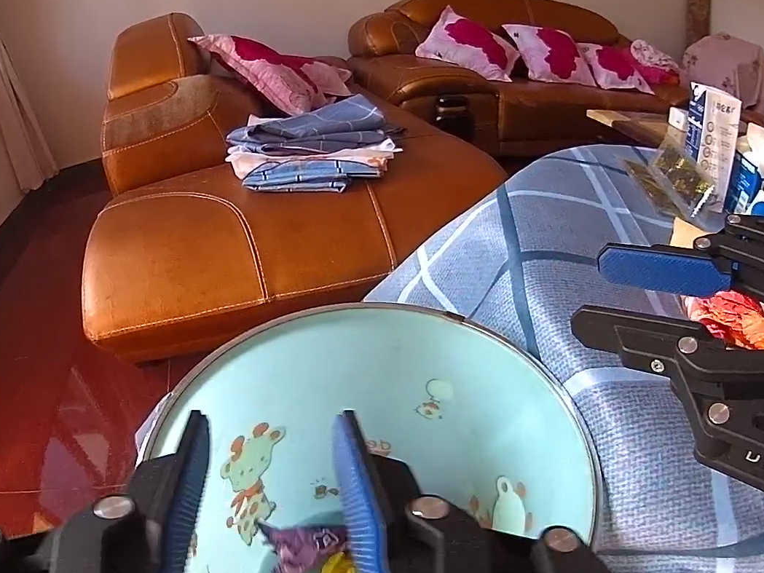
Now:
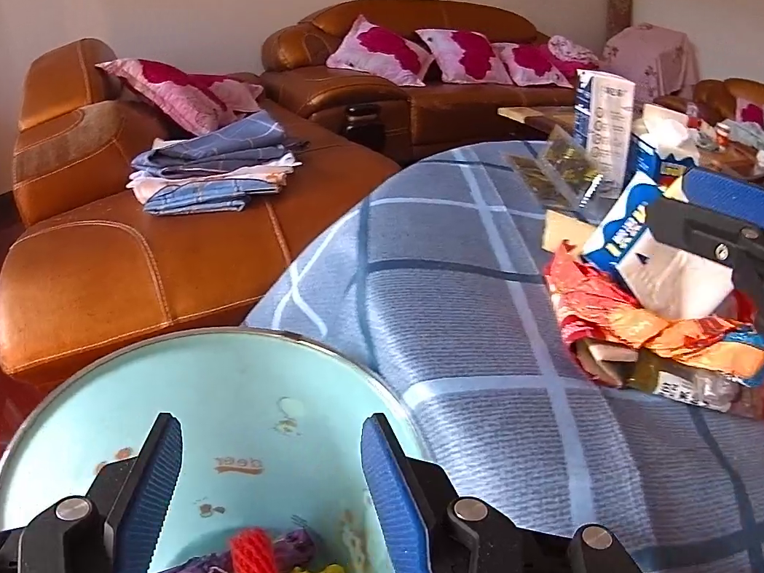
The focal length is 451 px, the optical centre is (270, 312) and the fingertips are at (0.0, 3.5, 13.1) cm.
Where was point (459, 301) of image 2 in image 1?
[608, 295]
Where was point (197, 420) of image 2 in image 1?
[337, 397]
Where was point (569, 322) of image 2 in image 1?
[706, 324]
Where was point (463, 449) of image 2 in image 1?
[626, 435]
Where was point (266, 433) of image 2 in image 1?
[408, 414]
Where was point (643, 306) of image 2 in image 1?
out of view
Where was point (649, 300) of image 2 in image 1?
out of view
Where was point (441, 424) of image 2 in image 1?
[605, 410]
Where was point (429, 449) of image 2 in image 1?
[590, 435]
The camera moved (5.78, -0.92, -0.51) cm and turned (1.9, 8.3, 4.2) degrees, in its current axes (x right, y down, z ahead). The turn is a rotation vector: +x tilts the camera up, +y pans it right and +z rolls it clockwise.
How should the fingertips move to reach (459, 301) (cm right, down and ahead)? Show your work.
Same point in image 1: (608, 295)
Lens distortion: too large to triangulate
Depth by eye ≈ 24.6 cm
Right of the camera ≈ 11.0 cm
Down from the camera ≈ -0.7 cm
From the fingertips = (right, down, depth) − fingertips = (11.0, -0.7, 24.6) − (0.0, 3.5, 13.1) = (11.0, -4.2, 11.5) cm
If I closed now, would that point be between the fingertips? no
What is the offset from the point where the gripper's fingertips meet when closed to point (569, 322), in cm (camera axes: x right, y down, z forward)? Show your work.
Same point in image 1: (706, 324)
Lens distortion: too large to triangulate
Depth by eye ≈ 19.5 cm
Right of the camera ≈ 15.4 cm
Down from the camera ≈ 0.5 cm
From the fingertips = (right, down, depth) − fingertips = (15.4, 0.5, 19.5) − (0.0, 3.5, 13.1) = (15.4, -3.0, 6.4) cm
If I closed now, would that point be between the fingertips? no
